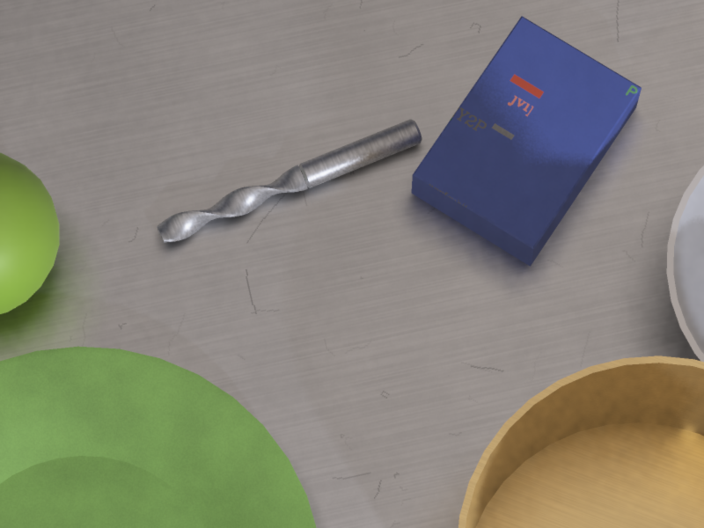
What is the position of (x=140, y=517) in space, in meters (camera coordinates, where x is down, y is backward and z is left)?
(0.114, -1.265, 0.095)

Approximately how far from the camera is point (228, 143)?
1.323 metres

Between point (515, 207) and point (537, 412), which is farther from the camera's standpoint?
point (515, 207)

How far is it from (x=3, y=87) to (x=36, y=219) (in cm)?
10.6

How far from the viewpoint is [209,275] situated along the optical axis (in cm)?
130.3

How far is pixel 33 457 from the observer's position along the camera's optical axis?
1.272m

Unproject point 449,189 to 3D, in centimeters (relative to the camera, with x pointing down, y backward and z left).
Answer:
(-3.4, -128.7, -4.4)

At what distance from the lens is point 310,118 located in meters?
1.327

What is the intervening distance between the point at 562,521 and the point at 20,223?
27.5 cm

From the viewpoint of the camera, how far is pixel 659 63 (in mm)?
1335

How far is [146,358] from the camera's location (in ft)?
4.163

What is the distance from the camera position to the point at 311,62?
133.5cm

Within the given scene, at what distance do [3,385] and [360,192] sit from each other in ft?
0.619

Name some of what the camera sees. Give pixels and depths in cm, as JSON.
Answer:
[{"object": "box", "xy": [525, 140], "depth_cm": 129.4}]

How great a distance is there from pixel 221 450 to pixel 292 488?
0.125 ft

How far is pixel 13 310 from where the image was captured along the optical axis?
1298 mm

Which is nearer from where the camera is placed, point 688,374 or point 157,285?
point 688,374
